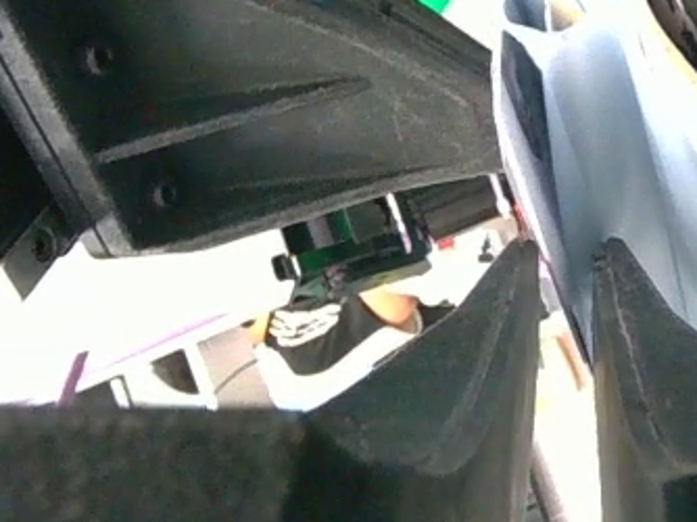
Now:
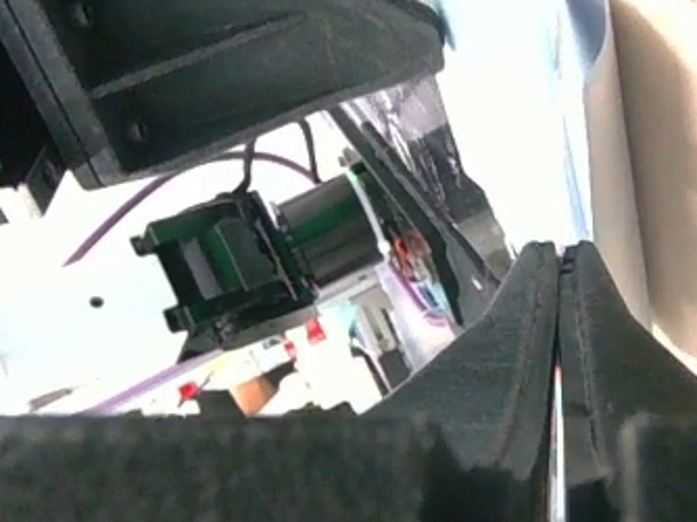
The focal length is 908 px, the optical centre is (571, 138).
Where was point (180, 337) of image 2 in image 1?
[288, 284]
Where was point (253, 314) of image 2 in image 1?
[364, 266]
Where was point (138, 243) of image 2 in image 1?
hidden
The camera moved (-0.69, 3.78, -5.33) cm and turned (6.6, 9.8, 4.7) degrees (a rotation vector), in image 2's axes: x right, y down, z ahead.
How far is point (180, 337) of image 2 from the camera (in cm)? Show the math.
In image 1: (288, 284)
Lens distortion: small
Corrected for the turn = (288, 284) rotated by (-6.6, -9.8, -4.7) degrees = (114, 441)
Parallax in y = 441 - 337 = 104 px
Pixels from centre = 441 - 138 = 303 px
Depth = (focal length * move down - pixels from centre * move ahead) / parallax = (908 * 3.78 - 303 * (-5.33)) / 104 = (3432.24 - (-1614.99)) / 104 = 5047.23 / 104 = 48.5 cm
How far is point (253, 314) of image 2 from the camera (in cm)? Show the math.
In image 1: (364, 266)
Lens distortion: small
Corrected for the turn = (364, 266) rotated by (-6.6, -9.8, -4.7) degrees = (202, 410)
Parallax in y = 410 - 314 = 96 px
Pixels from centre = 410 - 138 = 272 px
Depth = (focal length * move down - pixels from centre * move ahead) / parallax = (908 * 3.78 - 272 * (-5.33)) / 96 = (3432.24 - (-1449.76)) / 96 = 4882 / 96 = 50.9 cm
